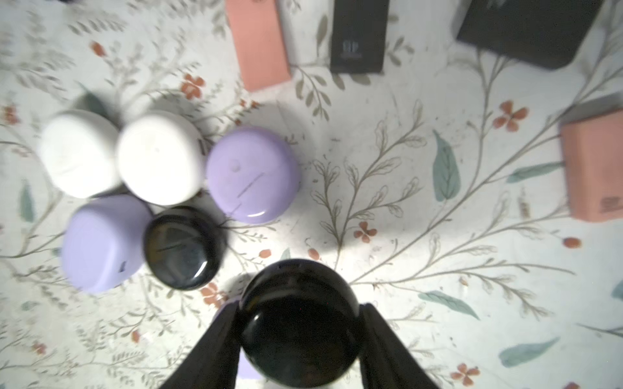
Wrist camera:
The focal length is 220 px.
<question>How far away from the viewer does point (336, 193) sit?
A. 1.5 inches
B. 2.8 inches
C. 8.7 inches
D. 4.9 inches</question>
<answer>D. 4.9 inches</answer>
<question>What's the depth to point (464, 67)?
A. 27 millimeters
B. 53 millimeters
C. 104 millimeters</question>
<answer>C. 104 millimeters</answer>
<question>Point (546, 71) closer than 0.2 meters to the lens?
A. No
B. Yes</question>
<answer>B. Yes</answer>
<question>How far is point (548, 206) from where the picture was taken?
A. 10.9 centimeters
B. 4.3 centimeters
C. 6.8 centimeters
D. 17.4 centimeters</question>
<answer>A. 10.9 centimeters</answer>
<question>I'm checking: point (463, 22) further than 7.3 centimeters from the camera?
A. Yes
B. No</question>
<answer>A. Yes</answer>
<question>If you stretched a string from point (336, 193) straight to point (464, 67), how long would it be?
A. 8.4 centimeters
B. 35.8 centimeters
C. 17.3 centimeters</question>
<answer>A. 8.4 centimeters</answer>
